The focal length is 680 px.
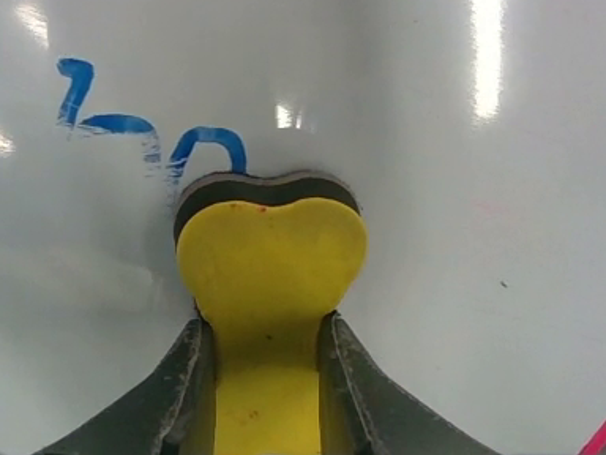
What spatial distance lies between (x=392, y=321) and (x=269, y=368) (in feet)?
0.127

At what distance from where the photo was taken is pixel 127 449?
0.254 ft

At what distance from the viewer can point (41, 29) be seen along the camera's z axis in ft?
0.394

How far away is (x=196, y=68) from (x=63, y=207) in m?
0.040

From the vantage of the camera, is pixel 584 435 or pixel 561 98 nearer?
pixel 561 98

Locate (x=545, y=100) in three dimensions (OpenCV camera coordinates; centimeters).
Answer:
(5.1, -2.7, 14.8)

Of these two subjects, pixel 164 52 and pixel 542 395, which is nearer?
pixel 164 52

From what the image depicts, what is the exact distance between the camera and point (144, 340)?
15.9cm

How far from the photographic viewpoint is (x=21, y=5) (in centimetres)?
11.7

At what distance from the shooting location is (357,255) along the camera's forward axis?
0.140 metres

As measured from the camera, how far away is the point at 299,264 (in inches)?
5.44

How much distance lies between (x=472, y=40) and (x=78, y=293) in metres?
0.099

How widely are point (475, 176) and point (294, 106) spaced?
4.6cm

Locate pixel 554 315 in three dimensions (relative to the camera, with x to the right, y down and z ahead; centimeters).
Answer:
(6.7, 2.3, 18.2)

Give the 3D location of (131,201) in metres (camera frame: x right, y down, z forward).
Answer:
(-0.036, -0.005, 0.140)

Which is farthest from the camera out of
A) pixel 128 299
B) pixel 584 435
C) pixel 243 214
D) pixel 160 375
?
pixel 584 435

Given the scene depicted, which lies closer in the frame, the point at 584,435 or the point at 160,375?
the point at 160,375

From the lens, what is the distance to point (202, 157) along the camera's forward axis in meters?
0.138

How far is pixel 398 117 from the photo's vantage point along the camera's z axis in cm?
14.3

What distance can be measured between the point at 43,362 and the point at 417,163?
0.097 metres

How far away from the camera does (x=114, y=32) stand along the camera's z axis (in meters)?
0.123

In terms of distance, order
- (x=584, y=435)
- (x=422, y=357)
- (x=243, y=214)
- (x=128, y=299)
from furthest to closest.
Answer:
1. (x=584, y=435)
2. (x=422, y=357)
3. (x=128, y=299)
4. (x=243, y=214)
